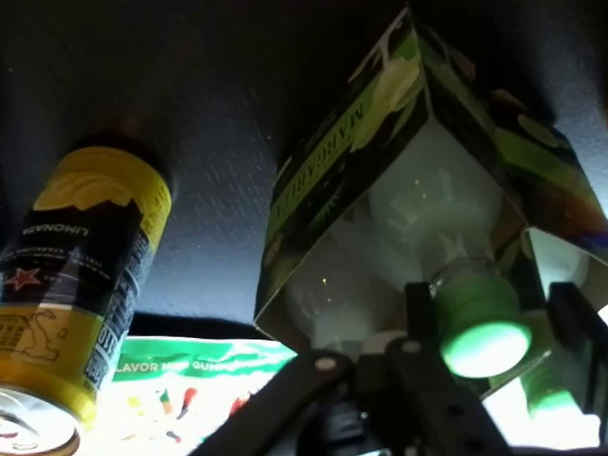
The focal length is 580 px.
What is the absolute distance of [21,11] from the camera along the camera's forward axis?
26.9cm

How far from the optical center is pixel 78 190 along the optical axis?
10.81 inches

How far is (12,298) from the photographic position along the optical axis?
227 millimetres

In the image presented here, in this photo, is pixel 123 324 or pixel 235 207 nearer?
pixel 123 324

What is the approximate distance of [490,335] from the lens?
14.8cm

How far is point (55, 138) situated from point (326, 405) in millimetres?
246

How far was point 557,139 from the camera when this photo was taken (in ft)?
0.885

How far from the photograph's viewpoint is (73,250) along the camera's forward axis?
24.8 cm

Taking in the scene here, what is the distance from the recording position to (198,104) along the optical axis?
0.957 feet

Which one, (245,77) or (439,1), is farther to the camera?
(245,77)

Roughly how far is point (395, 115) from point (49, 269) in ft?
0.479

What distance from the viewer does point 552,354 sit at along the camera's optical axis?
0.160m

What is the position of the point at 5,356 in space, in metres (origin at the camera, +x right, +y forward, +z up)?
(-0.099, 0.210, -0.044)

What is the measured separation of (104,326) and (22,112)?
12.5 centimetres

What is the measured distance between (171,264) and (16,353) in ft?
0.497

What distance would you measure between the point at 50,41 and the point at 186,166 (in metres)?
0.080

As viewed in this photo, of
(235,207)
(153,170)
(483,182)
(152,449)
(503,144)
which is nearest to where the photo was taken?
(483,182)

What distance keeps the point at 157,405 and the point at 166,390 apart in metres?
0.017

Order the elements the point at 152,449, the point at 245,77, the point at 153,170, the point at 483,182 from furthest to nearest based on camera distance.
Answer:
the point at 152,449 > the point at 153,170 > the point at 245,77 > the point at 483,182

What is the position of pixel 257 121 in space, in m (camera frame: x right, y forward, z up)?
(-0.022, 0.296, 0.053)

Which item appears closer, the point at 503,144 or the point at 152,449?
the point at 503,144

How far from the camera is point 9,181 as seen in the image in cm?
32.7

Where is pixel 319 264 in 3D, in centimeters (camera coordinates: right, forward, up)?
(0.6, 20.8, -1.3)
